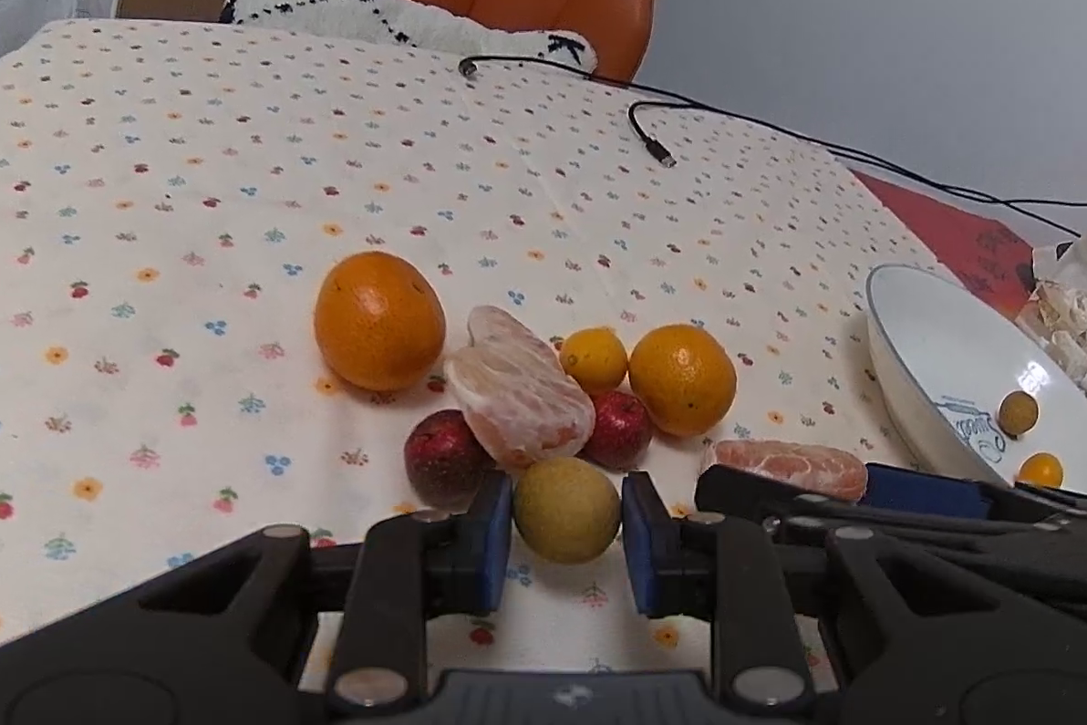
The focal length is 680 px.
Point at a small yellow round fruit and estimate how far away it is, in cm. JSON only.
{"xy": [595, 357], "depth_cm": 22.5}
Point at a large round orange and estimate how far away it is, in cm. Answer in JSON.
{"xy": [377, 316], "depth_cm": 18.5}
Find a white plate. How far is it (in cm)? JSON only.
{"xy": [949, 357], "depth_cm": 36.4}
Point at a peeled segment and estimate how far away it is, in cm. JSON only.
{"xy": [523, 408], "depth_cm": 16.2}
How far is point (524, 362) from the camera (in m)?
0.18
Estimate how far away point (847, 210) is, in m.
0.54
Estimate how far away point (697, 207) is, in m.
0.41
